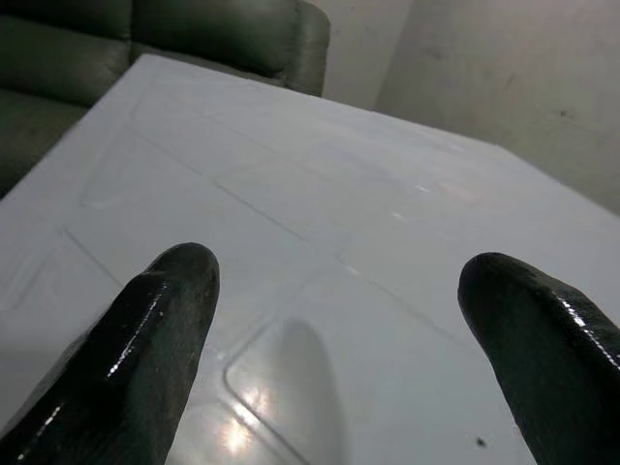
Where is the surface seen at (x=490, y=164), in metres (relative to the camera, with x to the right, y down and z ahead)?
(0.311, -0.117, 0.687)

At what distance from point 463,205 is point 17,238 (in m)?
0.385

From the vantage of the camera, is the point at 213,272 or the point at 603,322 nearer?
the point at 603,322

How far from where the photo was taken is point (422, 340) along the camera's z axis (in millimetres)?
195

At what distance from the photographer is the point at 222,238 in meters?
0.223

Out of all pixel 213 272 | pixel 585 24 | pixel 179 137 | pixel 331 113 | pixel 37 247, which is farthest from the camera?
pixel 585 24

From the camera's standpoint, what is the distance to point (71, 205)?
20.8 centimetres

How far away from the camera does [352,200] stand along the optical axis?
0.337 m

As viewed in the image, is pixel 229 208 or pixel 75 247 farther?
pixel 229 208

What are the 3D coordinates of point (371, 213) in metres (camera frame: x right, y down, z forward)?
(0.048, -0.014, 0.323)

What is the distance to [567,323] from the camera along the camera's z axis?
0.067 m

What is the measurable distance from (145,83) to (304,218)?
0.333 metres

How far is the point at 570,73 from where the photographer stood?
0.958 m

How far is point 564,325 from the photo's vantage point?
0.220 feet

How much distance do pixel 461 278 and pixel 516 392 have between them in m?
0.032

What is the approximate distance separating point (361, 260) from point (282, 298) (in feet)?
0.244

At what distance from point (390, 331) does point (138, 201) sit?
6.39 inches

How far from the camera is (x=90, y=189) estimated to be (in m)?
0.229

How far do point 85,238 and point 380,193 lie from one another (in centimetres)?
25.8

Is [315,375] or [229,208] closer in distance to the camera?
[315,375]

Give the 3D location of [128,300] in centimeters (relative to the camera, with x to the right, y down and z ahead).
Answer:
(-3.3, 1.2, 6.9)

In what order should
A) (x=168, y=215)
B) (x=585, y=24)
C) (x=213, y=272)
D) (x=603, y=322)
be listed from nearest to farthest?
(x=603, y=322)
(x=213, y=272)
(x=168, y=215)
(x=585, y=24)

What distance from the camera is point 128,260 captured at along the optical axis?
7.18 inches
